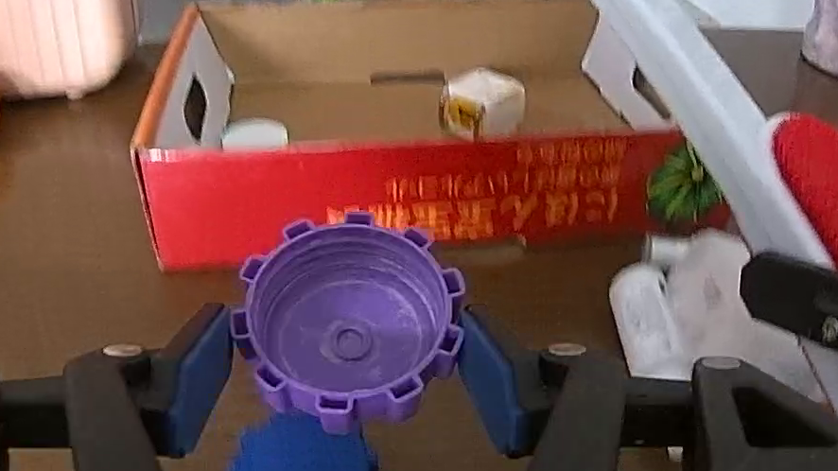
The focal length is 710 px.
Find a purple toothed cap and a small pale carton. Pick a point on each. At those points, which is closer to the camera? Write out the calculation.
Purple toothed cap: pixel (350, 335), depth ≈ 15.9 cm
Small pale carton: pixel (482, 103), depth ≈ 45.0 cm
Depths: 15.9 < 45.0
Answer: purple toothed cap
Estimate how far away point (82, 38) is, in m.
0.51
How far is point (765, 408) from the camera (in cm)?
8.1
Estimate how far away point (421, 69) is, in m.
0.55
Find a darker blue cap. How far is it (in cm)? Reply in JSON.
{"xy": [303, 467], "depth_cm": 23.3}
